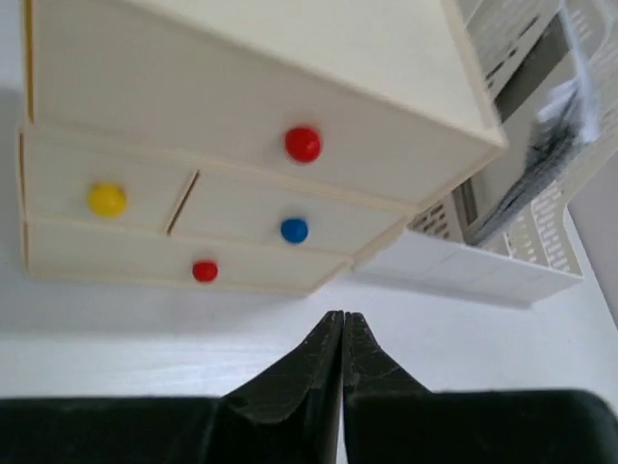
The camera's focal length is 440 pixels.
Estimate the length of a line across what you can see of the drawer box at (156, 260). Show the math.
Real size: about 22.1 cm
Endpoints: (27, 246), (327, 280)
Size in pixels = sqrt((327 - 27)^2 + (280 - 246)^2) = 302 px
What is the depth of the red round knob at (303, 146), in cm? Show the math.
Real size: about 1.8 cm
Endpoints: (303, 125), (303, 163)
Size in pixels = 163 - 125 = 38 px
Depth = focal length * real size / size in pixels = 440 * 1.8 / 38 = 20.8 cm
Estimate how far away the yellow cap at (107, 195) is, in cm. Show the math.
Real size: about 1.8 cm
Endpoints: (107, 183), (107, 217)
Size in pixels = 217 - 183 = 34 px
Depth = focal length * real size / size in pixels = 440 * 1.8 / 34 = 23.3 cm
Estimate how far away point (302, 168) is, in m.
0.241
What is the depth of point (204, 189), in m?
0.243
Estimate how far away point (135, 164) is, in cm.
21.5
